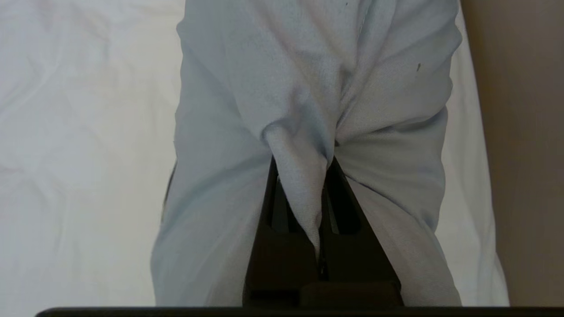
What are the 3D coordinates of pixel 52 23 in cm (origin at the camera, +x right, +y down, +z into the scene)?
(-38.1, -22.7, 46.8)

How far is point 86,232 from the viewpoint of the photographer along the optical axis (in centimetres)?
37.3

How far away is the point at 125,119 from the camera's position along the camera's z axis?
0.416m

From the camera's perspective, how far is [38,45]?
458 mm

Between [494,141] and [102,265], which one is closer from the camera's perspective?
[102,265]

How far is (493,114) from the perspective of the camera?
18.04 inches

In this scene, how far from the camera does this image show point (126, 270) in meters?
0.359

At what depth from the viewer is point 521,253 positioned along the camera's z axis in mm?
407

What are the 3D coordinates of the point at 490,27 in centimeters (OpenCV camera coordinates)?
(35.3, -22.4, 47.0)

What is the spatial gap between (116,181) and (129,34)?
245mm

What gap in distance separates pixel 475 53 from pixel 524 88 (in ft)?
0.391

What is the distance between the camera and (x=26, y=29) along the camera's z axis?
46.7cm

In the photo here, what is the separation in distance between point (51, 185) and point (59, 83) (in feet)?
0.530

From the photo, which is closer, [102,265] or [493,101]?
[102,265]

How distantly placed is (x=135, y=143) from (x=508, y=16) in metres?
0.603

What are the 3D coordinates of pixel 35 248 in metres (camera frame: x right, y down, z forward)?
(-0.323, 0.116, 0.369)

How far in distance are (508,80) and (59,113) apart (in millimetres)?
691

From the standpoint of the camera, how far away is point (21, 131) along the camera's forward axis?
41.6 cm

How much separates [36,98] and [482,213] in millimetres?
681

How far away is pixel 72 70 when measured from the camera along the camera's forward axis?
17.41 inches
